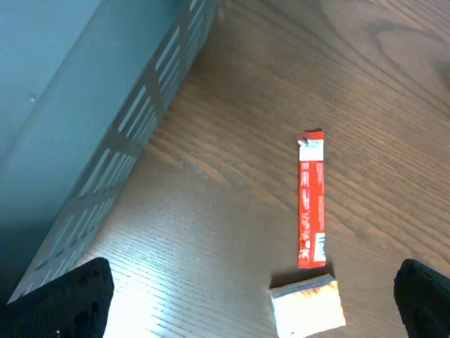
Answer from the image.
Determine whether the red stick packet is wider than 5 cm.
no
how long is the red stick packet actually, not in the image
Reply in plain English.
My estimate is 15.7 cm.
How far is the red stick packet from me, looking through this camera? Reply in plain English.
Approximately 35.1 cm.
